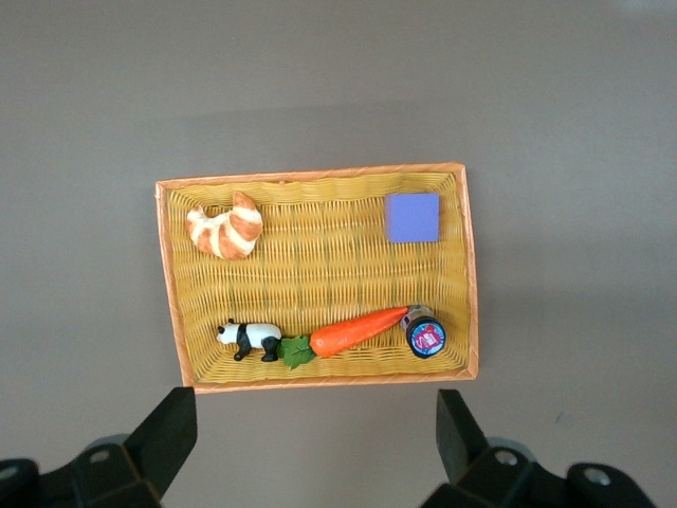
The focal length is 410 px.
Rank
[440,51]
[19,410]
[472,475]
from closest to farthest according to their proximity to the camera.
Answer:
[472,475] < [440,51] < [19,410]

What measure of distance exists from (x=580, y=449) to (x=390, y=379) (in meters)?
0.337

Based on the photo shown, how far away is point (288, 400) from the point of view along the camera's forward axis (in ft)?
2.013

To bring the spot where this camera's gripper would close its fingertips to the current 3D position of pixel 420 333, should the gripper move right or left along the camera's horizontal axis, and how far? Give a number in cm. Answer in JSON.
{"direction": "right", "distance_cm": 10.8}

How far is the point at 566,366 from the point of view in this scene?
60.6cm

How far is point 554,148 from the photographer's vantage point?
57.2 centimetres

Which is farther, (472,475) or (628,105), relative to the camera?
(628,105)

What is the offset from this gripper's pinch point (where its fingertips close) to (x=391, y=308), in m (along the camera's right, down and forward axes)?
(0.081, 0.009, 0.420)

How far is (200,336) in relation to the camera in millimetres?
572

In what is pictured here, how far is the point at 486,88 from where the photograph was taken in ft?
1.852

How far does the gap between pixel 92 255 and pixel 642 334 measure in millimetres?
815

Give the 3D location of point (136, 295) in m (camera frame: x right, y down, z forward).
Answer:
(-0.300, 0.055, 0.598)

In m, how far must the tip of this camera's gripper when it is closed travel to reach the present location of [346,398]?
0.472

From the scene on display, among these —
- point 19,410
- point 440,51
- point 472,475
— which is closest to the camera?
point 472,475

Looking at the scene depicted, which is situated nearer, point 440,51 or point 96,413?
point 440,51

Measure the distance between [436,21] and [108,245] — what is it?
1.832ft

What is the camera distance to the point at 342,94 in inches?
22.31

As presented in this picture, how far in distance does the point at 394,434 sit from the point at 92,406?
459mm

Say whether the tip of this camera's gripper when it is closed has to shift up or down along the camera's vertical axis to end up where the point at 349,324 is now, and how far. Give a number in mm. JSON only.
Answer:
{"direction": "down", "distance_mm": 30}

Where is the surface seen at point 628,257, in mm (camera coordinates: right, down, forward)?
(415, -1, 588)

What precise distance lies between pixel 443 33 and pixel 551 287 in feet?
1.276

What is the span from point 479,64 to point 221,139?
37.3 centimetres

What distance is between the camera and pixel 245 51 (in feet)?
1.841

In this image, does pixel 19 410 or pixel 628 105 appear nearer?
pixel 628 105

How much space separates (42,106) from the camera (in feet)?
1.869

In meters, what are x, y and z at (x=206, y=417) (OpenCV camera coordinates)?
(-0.204, 0.240, 0.617)

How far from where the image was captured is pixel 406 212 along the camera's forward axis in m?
0.516
